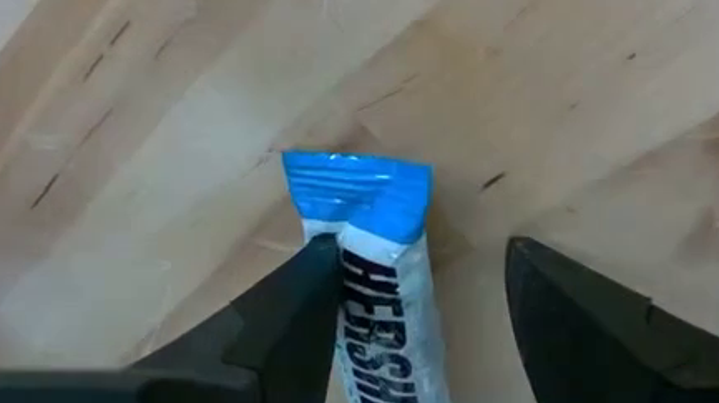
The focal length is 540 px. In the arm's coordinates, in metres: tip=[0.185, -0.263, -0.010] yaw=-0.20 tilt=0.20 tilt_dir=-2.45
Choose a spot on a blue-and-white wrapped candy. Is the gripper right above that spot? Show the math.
Blue-and-white wrapped candy: pixel (367, 296)
Spot straight below the gripper: (424, 258)
Error right in the picture ≈ -0.009 m
Error up in the picture ≈ 0.001 m
Picture right, in the arm's axes = (cos(yaw), sin(yaw)) = (cos(-0.20), sin(-0.20)) = (0.980, -0.199)
Picture up, in the arm's axes = (-sin(yaw), cos(yaw)) = (0.199, 0.980)
Move = error right × picture right + error up × picture up = -0.009 × (0.980, -0.199) + 0.001 × (0.199, 0.980) = (-0.009, 0.003) m
New position = tip + move = (0.185, -0.263) + (-0.009, 0.003) = (0.176, -0.260) m
Length of the move = √((-0.009)² + 0.003²) = 0.009 m
Lined up (within 0.02 m)? 0.009 < 0.02, so yes
